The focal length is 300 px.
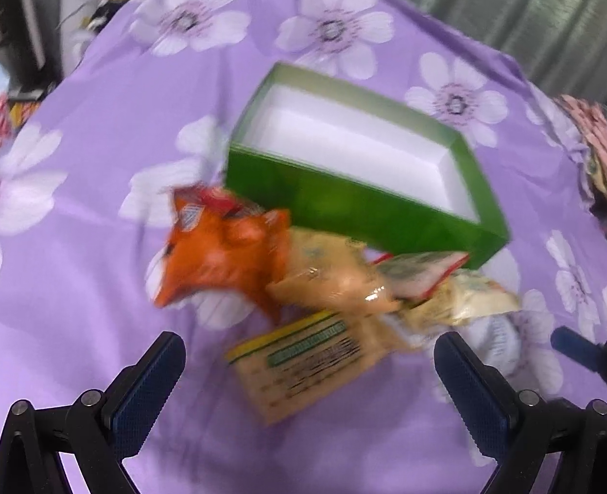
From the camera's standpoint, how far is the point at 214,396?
6.33 inches

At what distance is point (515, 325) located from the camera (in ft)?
0.882

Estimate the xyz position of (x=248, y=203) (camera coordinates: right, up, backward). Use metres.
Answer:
(-0.045, 0.035, -0.239)

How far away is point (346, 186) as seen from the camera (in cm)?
21.5

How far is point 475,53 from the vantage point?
17.42 inches

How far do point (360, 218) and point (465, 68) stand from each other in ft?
1.703

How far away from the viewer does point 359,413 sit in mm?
177

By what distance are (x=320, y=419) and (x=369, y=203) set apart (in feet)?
0.525

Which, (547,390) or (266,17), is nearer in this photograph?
(547,390)

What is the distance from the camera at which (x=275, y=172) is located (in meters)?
0.210

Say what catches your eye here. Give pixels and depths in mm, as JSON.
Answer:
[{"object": "red-edged packet", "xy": [421, 272], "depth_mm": 196}, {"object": "purple cloth", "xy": [71, 303], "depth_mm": 158}, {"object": "orange bag", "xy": [226, 255], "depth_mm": 170}, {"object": "open green box", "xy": [362, 201], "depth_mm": 225}]

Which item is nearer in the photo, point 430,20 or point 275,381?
point 275,381

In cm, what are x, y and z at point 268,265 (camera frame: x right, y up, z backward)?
(-2.3, -1.2, -19.0)

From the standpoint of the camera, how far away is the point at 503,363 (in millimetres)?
193

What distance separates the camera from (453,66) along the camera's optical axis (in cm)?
48.2

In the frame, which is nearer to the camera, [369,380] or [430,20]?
[369,380]

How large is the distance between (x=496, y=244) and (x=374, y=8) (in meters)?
0.502

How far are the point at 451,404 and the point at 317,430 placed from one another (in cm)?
11.4
